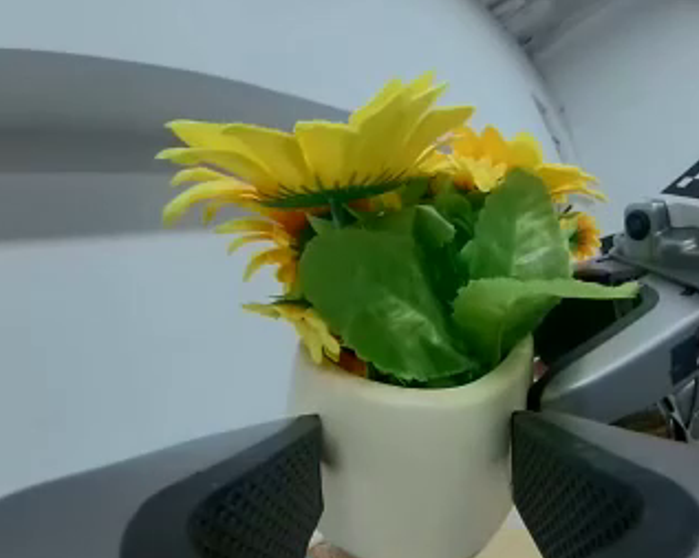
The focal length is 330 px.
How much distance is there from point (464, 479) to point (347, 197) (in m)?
0.092

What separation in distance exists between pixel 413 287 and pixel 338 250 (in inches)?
0.94

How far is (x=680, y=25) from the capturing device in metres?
1.380

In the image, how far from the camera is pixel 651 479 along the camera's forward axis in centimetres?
4.0

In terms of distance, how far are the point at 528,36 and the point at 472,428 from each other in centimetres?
331.9

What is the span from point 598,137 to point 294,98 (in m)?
2.792

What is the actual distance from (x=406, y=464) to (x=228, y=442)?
48mm

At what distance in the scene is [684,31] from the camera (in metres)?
1.371

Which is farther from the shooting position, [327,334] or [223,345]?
[223,345]

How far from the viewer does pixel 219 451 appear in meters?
0.072

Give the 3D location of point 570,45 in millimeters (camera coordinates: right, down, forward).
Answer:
(1841, -2061, 2086)

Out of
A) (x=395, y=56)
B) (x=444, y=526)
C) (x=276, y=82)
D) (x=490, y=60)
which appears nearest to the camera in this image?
(x=444, y=526)

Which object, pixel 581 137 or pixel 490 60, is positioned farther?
pixel 581 137

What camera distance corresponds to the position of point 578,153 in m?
2.233

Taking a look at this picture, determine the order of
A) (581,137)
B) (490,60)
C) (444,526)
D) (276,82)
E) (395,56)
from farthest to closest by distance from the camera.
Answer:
(581,137) → (490,60) → (395,56) → (276,82) → (444,526)

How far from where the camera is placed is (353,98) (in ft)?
1.845

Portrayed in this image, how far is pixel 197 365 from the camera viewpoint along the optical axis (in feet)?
1.498

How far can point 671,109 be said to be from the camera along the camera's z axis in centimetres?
162.4

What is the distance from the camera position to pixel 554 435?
67 millimetres

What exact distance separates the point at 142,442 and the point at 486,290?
473 millimetres

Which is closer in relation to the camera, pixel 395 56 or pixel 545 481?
pixel 545 481

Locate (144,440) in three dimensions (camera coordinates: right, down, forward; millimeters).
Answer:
(-265, 203, 388)

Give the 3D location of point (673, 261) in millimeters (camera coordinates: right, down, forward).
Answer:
(155, -6, 115)
